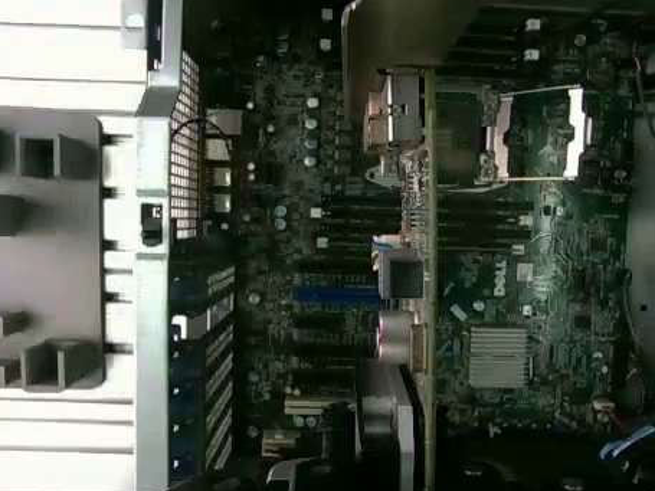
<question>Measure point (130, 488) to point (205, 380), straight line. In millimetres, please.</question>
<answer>approx. 188 millimetres</answer>
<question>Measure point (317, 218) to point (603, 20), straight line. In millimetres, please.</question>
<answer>approx. 250 millimetres</answer>
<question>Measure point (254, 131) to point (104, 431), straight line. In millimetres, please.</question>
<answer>approx. 259 millimetres</answer>
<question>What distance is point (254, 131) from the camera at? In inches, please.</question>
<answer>approx. 16.2 inches</answer>
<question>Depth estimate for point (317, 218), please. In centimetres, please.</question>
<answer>approx. 40.8 centimetres</answer>
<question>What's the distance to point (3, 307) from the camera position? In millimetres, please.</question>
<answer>approx. 438 millimetres</answer>
